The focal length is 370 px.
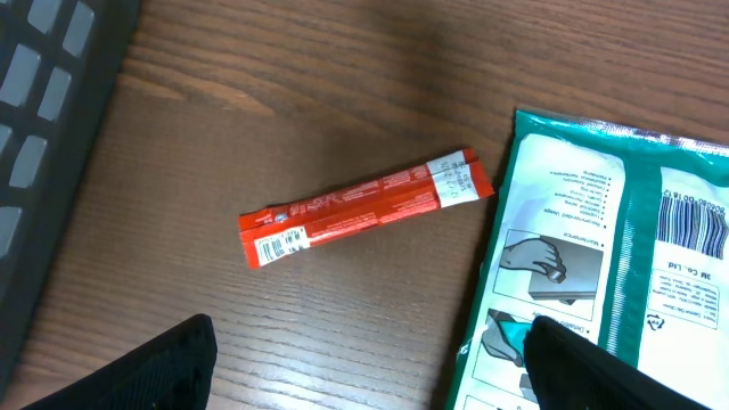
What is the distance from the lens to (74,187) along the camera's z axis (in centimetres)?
22.9

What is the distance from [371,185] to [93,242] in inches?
7.04

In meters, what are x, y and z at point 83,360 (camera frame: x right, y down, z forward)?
(-0.173, 0.094, 0.223)

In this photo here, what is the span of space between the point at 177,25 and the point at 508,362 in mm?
293

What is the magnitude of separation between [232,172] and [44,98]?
0.098 meters

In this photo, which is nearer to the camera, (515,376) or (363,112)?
(515,376)

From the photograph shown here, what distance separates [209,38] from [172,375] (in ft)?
0.766

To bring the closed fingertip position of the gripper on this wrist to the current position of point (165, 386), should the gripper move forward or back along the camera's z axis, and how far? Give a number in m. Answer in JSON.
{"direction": "back", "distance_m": 0.018}

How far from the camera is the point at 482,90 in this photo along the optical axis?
247 mm

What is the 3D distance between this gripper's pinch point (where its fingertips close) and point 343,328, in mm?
141

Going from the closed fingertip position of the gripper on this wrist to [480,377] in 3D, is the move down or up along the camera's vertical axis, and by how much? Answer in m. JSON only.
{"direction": "down", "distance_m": 0.059}

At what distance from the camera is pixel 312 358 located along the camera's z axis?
8.92 inches

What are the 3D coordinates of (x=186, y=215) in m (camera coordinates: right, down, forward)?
(-0.115, 0.006, 0.234)

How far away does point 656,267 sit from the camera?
0.195m

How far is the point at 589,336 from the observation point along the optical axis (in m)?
0.189

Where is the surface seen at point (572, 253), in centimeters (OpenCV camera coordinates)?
(11.3, 2.6, 20.1)

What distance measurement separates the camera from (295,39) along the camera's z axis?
0.248 meters

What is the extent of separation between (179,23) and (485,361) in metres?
0.286

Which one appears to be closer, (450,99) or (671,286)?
(671,286)

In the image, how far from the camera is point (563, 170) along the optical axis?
216mm

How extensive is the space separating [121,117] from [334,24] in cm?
15.3

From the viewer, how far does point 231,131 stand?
240 mm

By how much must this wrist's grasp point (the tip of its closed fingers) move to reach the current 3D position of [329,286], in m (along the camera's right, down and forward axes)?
(-0.022, 0.017, 0.136)

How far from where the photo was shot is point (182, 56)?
24.5 centimetres

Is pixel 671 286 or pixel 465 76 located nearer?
pixel 671 286
